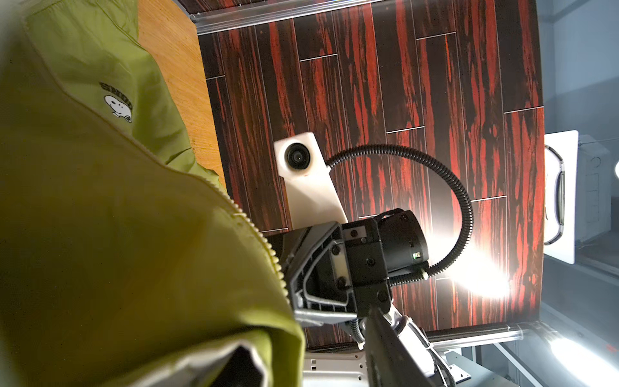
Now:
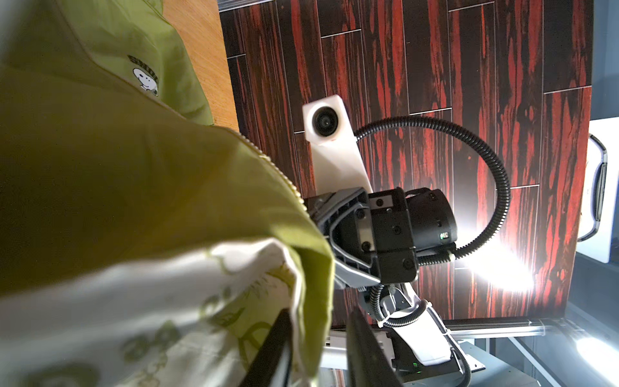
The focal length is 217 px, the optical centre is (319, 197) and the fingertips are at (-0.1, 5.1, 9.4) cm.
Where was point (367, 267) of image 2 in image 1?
[342, 305]
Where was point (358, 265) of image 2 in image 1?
[334, 306]
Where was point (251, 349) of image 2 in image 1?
out of view
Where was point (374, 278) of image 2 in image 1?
[350, 315]
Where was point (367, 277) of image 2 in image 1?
[343, 316]
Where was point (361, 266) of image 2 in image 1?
[337, 306]
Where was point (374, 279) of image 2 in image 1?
[351, 315]
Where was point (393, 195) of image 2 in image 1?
[366, 225]
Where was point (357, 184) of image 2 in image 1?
[332, 217]
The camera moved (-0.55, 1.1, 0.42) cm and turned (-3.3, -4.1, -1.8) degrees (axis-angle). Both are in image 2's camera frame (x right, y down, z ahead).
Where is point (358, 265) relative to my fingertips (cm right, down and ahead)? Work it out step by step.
In image 1: (334, 306)
Lens distortion: small, but non-square pixels can throw off triangulation
Depth by eye ≈ 14.9 cm
Right of the camera ≈ 2.7 cm
Down from the camera ≈ 4.3 cm
From the fingertips = (right, down, depth) − fingertips = (2.7, 4.3, 14.9) − (-0.1, 5.1, 9.4) = (2.8, -0.8, 5.5) cm
Between the fingers? no
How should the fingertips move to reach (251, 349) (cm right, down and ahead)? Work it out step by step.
In image 1: out of view, so can't triangulate
Depth by eye ≈ 10.2 cm
Right of the camera ≈ -3.2 cm
Down from the camera ≈ 6.7 cm
From the fingertips = (right, down, depth) − fingertips = (-3.2, 6.7, 10.2) − (-0.1, 5.1, 9.4) = (-3.1, 1.6, 0.8) cm
Between the fingers? maybe
